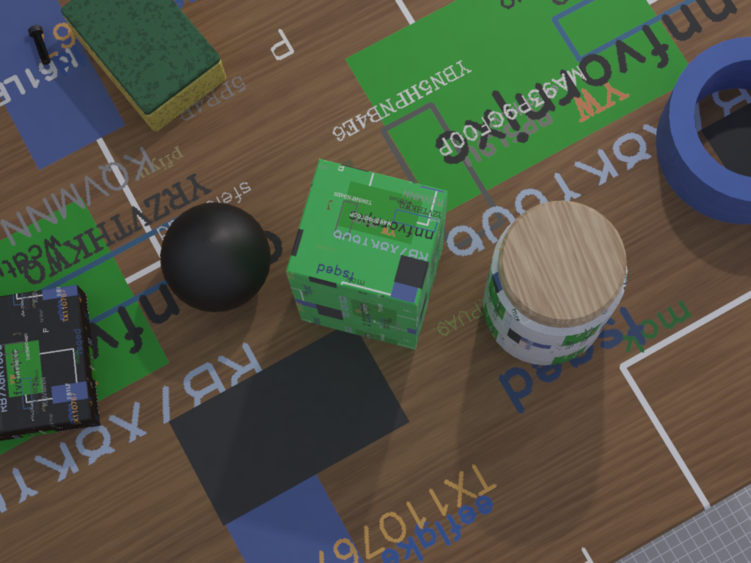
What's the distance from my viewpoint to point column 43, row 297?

88 centimetres

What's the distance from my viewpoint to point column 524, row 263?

79 centimetres

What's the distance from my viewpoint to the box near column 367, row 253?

78 centimetres

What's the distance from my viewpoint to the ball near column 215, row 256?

84 centimetres

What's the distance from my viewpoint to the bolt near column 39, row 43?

94 centimetres

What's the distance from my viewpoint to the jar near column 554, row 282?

78 centimetres

